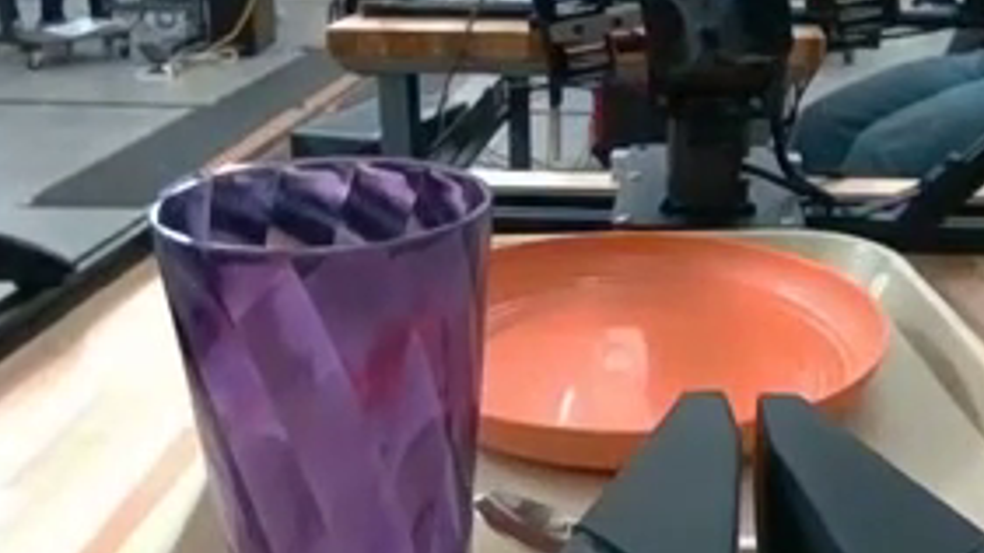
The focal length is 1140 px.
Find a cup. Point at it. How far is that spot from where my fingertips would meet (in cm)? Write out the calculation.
Where the fingertips would meet: at (771, 451), depth ~ 11.0 cm
Cup: at (327, 449), depth ~ 28.5 cm
Ahead = object depth - fingertip depth = 28.5 - 11.0 = 17.5 cm
Right of the fingertips ~ -9.5 cm
Down from the fingertips ~ 3.0 cm
Straight-line distance = sqrt(ahead**2 + right**2 + down**2) = sqrt(17.5**2 + (-9.5)**2 + 3.0**2) = 20.1 cm
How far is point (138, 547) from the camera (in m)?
0.428
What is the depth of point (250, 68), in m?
5.243
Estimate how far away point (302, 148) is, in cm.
253.8
